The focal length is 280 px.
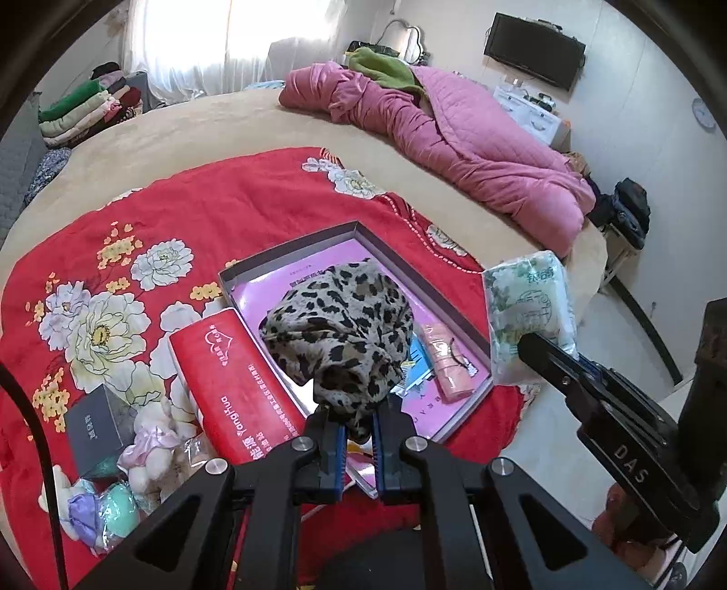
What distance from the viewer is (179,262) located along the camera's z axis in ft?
1.14

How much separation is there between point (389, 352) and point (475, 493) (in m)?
0.06

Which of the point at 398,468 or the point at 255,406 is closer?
the point at 398,468

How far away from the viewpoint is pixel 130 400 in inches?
8.82

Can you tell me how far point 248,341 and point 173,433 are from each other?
0.11 meters

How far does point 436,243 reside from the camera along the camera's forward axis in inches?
17.96

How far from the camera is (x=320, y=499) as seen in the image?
66mm

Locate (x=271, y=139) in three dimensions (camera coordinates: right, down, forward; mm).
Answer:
(-261, -516, 661)

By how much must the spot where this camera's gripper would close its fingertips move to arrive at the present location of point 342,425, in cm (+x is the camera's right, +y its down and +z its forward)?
(-0.6, 0.2, -4.2)

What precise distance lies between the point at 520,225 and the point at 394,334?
0.65 m

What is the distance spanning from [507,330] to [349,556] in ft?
0.82

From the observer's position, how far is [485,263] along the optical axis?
47.0 cm

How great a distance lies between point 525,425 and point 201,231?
1088 millimetres

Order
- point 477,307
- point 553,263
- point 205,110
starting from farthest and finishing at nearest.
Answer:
point 205,110
point 477,307
point 553,263

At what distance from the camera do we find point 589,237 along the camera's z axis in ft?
2.45

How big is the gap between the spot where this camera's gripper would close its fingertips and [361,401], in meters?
0.04

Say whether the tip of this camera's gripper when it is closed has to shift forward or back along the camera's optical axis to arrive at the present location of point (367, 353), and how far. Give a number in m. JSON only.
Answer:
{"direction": "back", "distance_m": 0.042}

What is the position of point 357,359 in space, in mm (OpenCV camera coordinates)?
(-1, 13, 86)

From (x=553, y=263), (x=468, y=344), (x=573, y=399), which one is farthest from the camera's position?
(x=468, y=344)

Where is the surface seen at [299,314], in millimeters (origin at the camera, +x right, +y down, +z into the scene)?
(-22, -1, 97)

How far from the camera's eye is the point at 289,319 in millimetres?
96

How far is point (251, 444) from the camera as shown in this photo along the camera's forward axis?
0.17 meters

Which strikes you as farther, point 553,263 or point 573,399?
point 553,263

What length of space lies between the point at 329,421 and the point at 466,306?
0.34m

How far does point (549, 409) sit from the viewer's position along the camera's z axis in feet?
2.85

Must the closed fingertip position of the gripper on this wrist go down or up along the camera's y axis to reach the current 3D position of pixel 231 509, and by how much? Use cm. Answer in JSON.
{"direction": "down", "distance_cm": 1.8}
